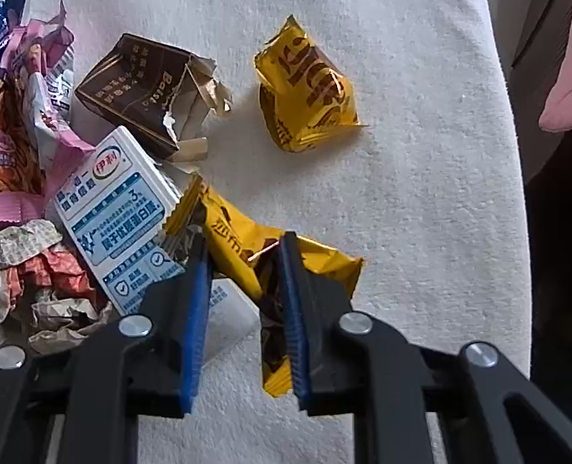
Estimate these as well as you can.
Question: What depth would a depth sensor at the camera report for the point at <260, 152> in m? Leave out the unit.
Answer: 0.212

Question: Looking at this photo, is the point at <383, 157> or the point at <51, 291> farther from where the picture was taken?
Answer: point at <383, 157>

Question: So which is further, the point at <225, 151> or the point at <277, 57>?
Answer: point at <225, 151>

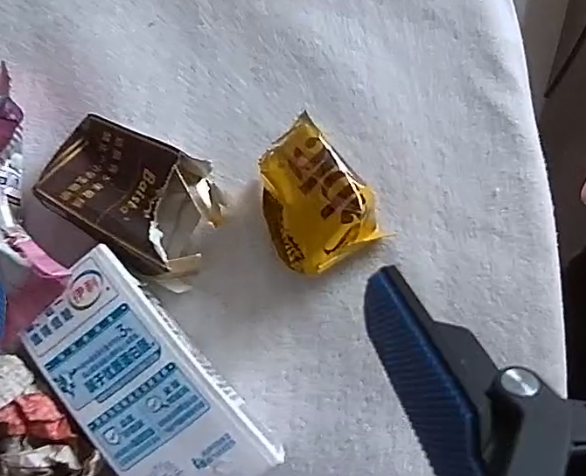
Question: What depth would a depth sensor at the camera report for the point at <154, 219> in m? Leave out the unit.
Answer: 0.224

Question: Looking at this photo, is the point at <33, 443> or the point at <384, 402> farther from where the picture was taken?
Answer: point at <384, 402>

Question: So which is further, the point at <205, 403> or the point at <52, 42>?
Answer: point at <52, 42>

